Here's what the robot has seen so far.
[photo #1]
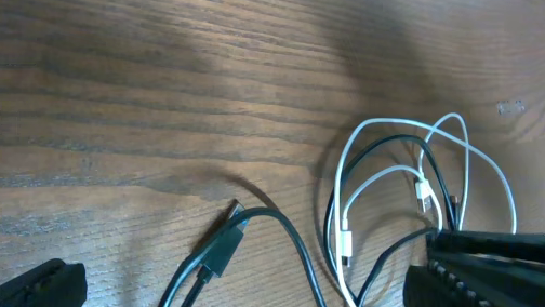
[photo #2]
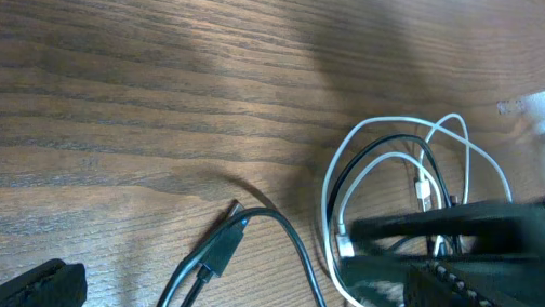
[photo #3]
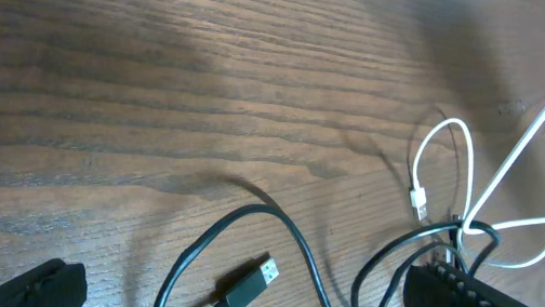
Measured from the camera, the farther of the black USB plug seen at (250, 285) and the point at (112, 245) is the black USB plug seen at (250, 285).
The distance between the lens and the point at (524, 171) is 0.475 m.
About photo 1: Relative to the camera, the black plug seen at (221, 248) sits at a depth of 0.187 m.
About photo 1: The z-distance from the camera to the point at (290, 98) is 0.231 m.
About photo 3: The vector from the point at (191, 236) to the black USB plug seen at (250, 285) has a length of 0.042 m.
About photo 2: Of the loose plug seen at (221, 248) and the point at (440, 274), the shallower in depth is the point at (440, 274).
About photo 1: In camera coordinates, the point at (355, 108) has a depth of 0.271 m.
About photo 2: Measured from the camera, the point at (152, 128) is 0.172 m away.
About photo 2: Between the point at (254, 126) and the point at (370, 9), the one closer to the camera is the point at (254, 126).
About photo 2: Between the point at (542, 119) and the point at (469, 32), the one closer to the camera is the point at (542, 119).
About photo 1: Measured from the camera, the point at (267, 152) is 0.216 m away.
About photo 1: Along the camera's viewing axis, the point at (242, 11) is 0.211 m out.
